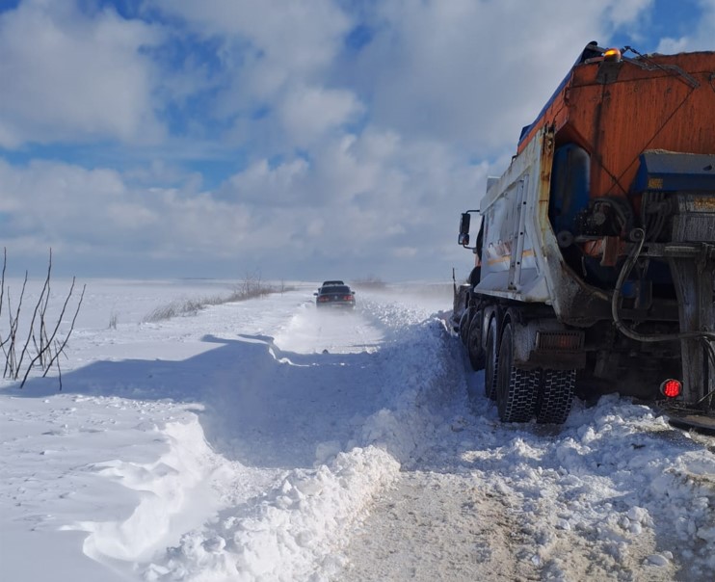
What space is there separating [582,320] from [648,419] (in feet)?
4.16

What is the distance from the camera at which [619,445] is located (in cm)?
469

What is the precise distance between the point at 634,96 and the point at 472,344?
514 cm

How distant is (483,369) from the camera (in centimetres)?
896

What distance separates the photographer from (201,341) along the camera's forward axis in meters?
12.3

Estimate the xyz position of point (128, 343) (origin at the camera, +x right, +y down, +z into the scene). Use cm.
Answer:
(-490, 112, 1141)

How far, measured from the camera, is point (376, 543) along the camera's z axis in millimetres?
3354

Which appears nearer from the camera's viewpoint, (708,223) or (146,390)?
(708,223)

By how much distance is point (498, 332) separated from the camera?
6863mm

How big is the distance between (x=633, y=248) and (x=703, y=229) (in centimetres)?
56

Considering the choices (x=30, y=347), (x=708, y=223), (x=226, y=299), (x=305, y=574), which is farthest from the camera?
(x=226, y=299)

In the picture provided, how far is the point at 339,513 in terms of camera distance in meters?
3.67

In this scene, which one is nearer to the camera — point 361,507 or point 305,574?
point 305,574

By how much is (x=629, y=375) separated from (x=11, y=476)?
5.97 meters

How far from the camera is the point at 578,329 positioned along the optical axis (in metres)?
5.43

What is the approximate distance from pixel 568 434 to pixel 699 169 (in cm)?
274

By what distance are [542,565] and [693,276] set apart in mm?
2790

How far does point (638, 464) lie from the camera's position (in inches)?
165

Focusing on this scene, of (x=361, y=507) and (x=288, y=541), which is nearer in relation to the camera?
(x=288, y=541)

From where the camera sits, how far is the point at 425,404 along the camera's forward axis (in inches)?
266

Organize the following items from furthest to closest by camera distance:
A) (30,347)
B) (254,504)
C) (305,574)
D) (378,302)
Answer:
(378,302), (30,347), (254,504), (305,574)

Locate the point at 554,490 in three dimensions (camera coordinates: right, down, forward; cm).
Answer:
(150, 152, 405)

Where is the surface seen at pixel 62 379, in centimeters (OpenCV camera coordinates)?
(-405, 121, 731)
